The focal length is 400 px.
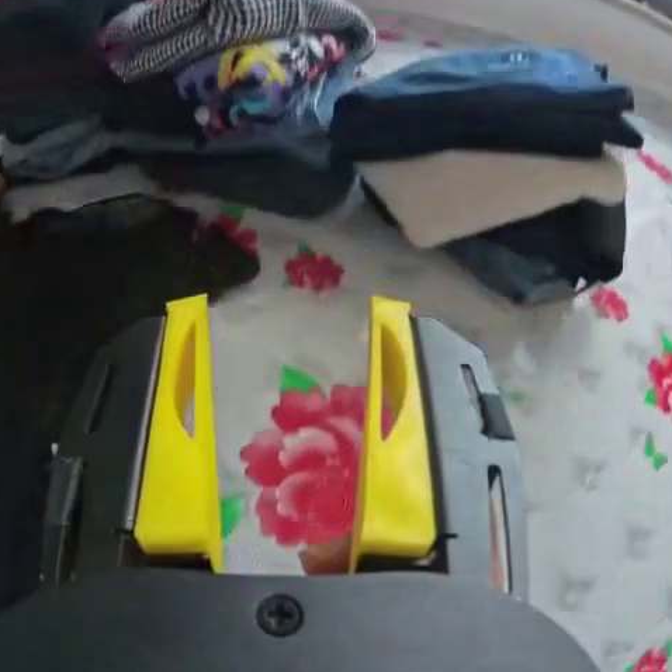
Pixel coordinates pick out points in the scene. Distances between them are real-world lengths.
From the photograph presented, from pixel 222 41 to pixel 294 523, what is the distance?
0.605 metres

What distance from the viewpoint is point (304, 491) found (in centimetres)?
43.3

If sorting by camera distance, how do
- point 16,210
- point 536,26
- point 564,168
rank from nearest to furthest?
point 564,168
point 16,210
point 536,26

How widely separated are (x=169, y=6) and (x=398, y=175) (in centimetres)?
42.1

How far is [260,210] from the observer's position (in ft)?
2.257

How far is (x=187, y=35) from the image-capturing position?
430mm

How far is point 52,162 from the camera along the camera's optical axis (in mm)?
664

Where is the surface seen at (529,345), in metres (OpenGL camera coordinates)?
(0.295, -0.017, -0.576)

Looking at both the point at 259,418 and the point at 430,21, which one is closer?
the point at 259,418

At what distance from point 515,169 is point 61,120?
0.829 meters

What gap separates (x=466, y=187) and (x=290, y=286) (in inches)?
11.56

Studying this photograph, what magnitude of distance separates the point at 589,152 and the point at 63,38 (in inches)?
33.92

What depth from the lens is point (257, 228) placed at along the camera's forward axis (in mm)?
662

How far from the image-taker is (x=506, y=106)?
433 millimetres

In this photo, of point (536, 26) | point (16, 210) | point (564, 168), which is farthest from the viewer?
point (536, 26)

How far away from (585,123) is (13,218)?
3.374ft

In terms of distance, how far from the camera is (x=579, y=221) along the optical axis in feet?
1.739

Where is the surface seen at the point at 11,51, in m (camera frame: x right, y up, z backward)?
(-0.577, 0.528, -0.445)

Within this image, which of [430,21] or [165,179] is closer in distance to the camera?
[165,179]

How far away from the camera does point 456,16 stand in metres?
1.243

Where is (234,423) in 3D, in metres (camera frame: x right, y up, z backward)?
(-0.122, -0.109, -0.468)

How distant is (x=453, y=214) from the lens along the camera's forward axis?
546 mm

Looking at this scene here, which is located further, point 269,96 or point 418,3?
point 418,3
